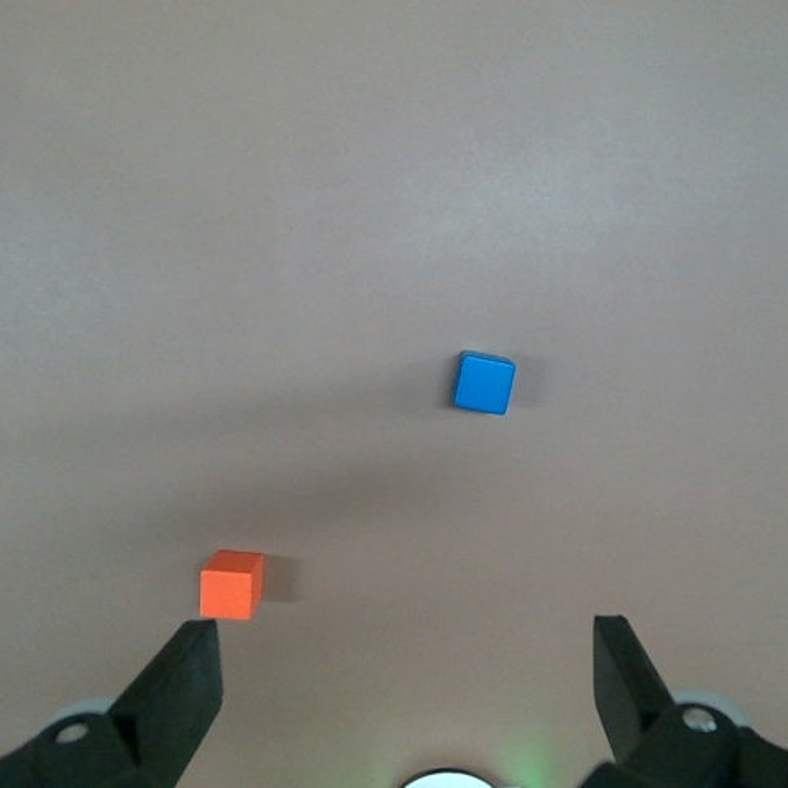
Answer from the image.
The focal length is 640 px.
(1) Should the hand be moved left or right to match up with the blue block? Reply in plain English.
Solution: Right!
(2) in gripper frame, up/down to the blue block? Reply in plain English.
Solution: The blue block is 2.8 cm up.
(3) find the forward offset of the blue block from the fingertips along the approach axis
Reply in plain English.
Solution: That'd be 43.6 cm.
